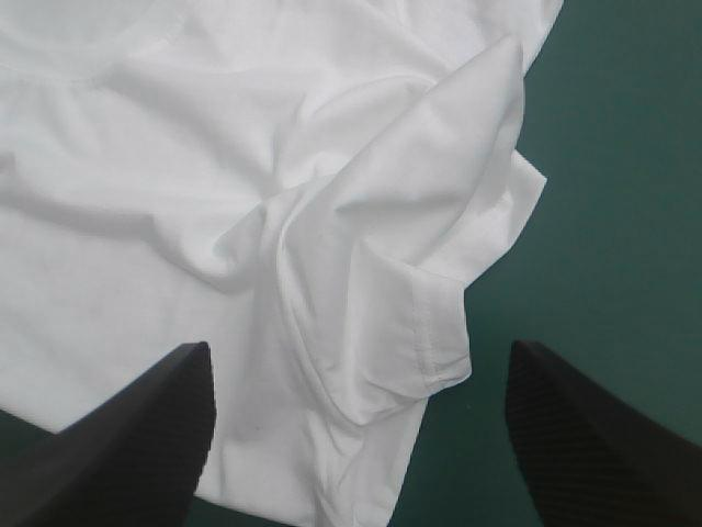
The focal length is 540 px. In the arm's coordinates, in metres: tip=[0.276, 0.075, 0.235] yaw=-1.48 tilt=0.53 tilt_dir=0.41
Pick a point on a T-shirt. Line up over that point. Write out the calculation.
T-shirt: at (328, 240)
Spot straight below the gripper: (401, 348)
Error right in the picture ≈ -0.029 m
Error up in the picture ≈ 0.046 m
Picture right, in the arm's axes = (cos(yaw), sin(yaw)) = (cos(-1.48), sin(-1.48)) = (0.091, -0.996)
Picture up, in the arm's axes = (-sin(yaw), cos(yaw)) = (0.996, 0.091)
Move = error right · picture right + error up · picture up = -0.029 · (0.091, -0.996) + 0.046 · (0.996, 0.091) = (0.043, 0.033) m
Target = tip + move = (0.276, 0.075) + (0.043, 0.033) = (0.319, 0.108) m
Length of the move = √(0.043² + 0.033²) = 0.054 m
Lined up to begin with (within 0.02 m)? 0.054 ≥ 0.02, so no
